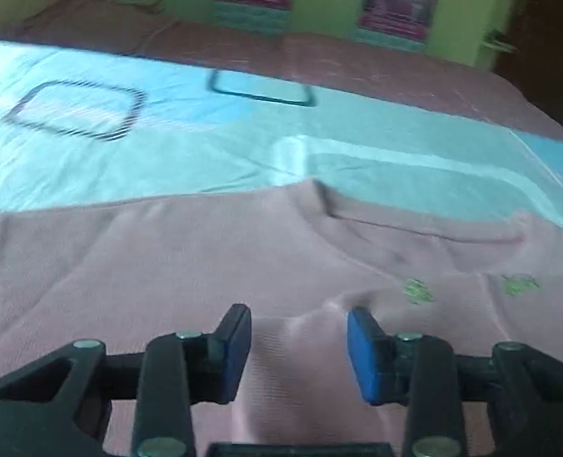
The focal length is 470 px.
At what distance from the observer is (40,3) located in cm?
140.1

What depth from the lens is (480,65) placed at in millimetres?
2607

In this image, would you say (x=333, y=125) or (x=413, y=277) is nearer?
(x=413, y=277)

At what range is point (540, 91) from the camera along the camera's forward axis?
9.778ft

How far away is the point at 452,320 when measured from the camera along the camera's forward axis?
0.212 metres

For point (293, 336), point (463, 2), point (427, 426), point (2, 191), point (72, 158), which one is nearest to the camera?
point (427, 426)

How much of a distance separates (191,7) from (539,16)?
2.332 m

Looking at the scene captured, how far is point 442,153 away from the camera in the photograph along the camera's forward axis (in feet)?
1.284

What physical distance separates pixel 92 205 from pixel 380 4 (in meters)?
2.465

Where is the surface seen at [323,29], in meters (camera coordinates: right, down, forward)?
(0.223, -1.086, 2.362)

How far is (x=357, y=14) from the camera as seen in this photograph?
7.590 ft

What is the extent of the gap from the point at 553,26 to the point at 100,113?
11.135 feet

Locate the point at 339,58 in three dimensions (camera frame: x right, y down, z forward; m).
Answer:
(0.199, -0.586, 1.524)

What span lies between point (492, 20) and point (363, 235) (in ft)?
9.681

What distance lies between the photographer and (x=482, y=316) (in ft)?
0.710

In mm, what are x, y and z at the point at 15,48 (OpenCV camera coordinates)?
(-299, -196, 428)

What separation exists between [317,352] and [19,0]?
1590 mm

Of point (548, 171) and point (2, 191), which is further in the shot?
point (548, 171)

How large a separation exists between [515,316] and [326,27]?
7.955 feet

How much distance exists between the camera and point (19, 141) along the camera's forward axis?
0.923 feet

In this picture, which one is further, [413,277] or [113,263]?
[413,277]

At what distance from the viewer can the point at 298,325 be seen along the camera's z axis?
0.634ft

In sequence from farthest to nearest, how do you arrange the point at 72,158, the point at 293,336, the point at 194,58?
the point at 194,58
the point at 72,158
the point at 293,336
